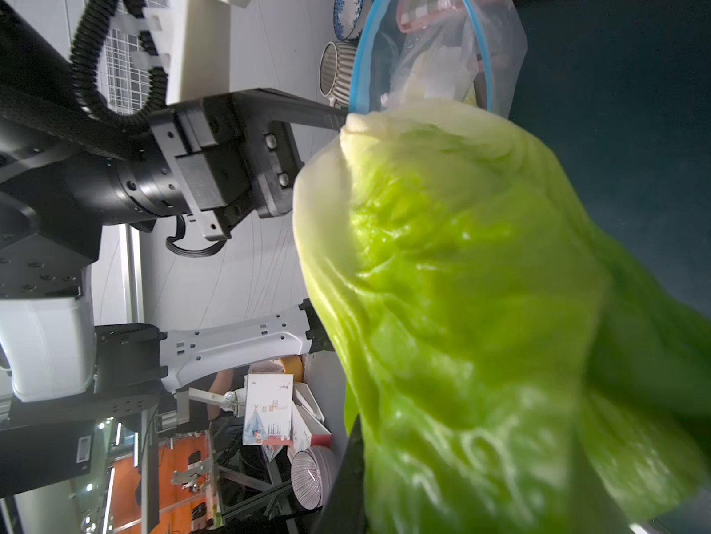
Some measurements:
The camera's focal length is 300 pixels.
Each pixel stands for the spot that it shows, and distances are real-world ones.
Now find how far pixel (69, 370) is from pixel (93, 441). ~66.1 centimetres
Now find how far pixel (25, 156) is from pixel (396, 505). ~23.3 centimetres
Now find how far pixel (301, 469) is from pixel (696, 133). ~89.3 centimetres
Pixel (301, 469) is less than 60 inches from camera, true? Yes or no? yes
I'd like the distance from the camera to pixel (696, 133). ~20.9 centimetres
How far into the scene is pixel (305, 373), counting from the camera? ~91.5 centimetres
